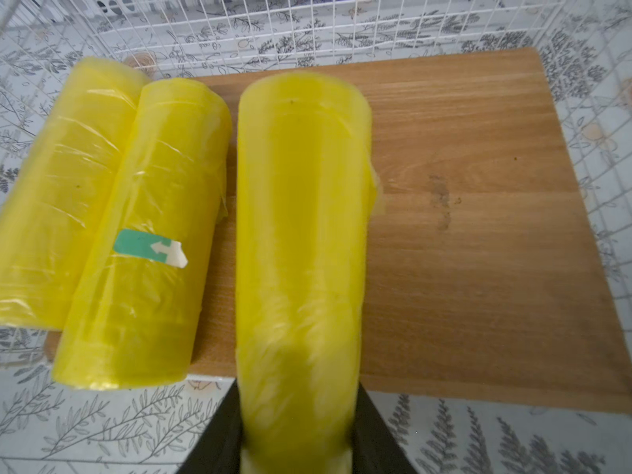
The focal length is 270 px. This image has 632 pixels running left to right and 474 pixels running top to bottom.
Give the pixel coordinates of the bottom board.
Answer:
[474, 206]

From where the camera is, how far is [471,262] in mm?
136

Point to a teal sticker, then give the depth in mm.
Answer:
(144, 245), 103 mm

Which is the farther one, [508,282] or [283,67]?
[283,67]

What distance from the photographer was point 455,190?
0.486 feet

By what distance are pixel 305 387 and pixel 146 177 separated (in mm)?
104

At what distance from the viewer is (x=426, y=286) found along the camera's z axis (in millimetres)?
134

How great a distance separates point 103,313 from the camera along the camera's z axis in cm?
9.2

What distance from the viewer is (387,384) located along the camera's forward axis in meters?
0.122

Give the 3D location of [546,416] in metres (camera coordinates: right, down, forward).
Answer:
(0.101, 0.074, 0.125)

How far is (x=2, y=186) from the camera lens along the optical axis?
7.29 inches

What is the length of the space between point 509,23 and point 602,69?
0.063 m

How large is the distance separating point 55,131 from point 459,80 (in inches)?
8.87

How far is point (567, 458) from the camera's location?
12.1 centimetres

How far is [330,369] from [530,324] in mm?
108

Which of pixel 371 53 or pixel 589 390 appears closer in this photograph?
pixel 589 390

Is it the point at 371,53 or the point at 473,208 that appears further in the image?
the point at 371,53

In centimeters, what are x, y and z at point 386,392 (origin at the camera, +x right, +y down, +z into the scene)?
(3.1, 6.5, 12.1)

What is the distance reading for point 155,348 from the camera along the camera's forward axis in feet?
0.337
